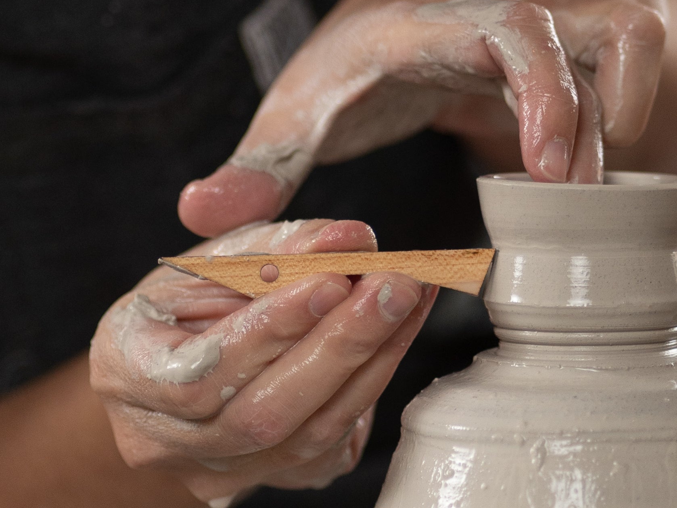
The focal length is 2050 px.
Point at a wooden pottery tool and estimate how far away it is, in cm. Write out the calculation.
Position in the image: (337, 262)
Opposite edges: (158, 262), (488, 265)
Apparent size = √((488 - 158)² + (265 - 262)²) = 330 px
True size ≈ 14.5 cm
Depth = focal length × true size / apparent size = 2050 × 14.5 / 330 = 90.1 cm
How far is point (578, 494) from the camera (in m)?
0.860
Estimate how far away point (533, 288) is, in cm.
89.9
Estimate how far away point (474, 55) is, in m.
0.945
